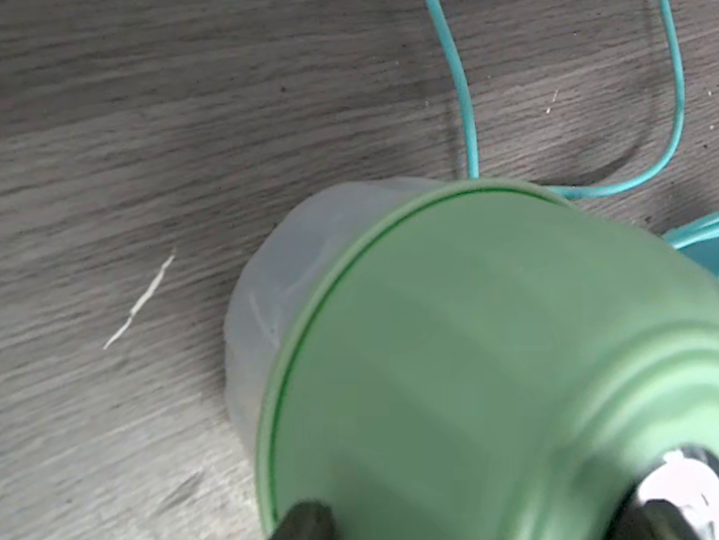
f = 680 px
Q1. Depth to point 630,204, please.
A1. around 248 millimeters

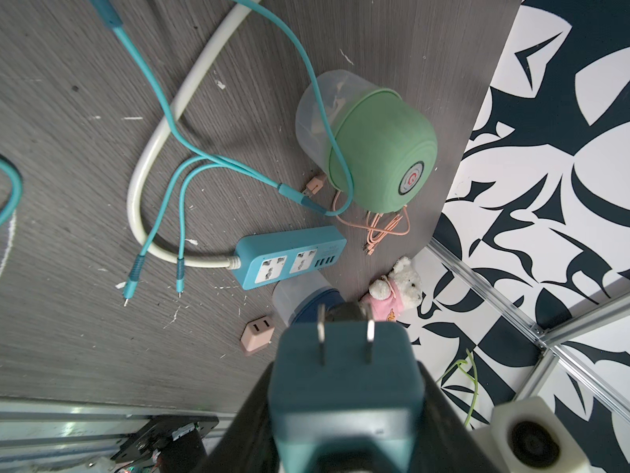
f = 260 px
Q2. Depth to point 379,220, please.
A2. around 497 millimeters

